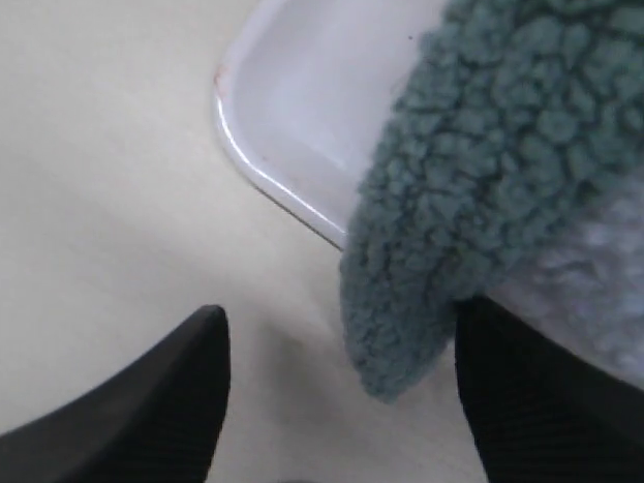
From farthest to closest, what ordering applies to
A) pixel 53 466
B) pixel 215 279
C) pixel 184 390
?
pixel 215 279 > pixel 184 390 > pixel 53 466

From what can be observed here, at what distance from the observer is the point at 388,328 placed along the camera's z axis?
0.388ft

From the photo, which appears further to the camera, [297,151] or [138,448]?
[297,151]

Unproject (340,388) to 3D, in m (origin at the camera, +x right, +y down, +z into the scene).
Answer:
(0.006, 0.047, 0.165)

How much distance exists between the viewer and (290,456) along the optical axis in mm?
164

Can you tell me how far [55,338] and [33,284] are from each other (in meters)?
0.02

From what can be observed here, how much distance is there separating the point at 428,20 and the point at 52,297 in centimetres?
15.3

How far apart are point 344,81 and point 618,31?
11.3 cm

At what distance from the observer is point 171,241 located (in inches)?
6.56

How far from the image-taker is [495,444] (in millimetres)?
100

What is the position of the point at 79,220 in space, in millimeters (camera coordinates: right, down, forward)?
(-79, -7, 167)

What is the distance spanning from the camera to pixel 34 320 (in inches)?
6.53

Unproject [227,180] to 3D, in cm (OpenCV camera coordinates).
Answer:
(-3.1, -2.0, 16.7)

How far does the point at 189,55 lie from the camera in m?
0.17

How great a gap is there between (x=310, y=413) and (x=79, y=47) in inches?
5.61

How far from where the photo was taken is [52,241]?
16.7 centimetres

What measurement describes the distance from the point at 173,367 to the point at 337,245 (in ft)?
0.28

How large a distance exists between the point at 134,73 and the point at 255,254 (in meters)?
0.07

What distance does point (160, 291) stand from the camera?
0.17 meters

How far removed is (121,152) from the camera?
6.61 inches

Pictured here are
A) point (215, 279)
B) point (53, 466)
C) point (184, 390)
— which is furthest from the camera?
point (215, 279)

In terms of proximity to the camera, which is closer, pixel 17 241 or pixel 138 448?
pixel 138 448

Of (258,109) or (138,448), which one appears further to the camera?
(258,109)
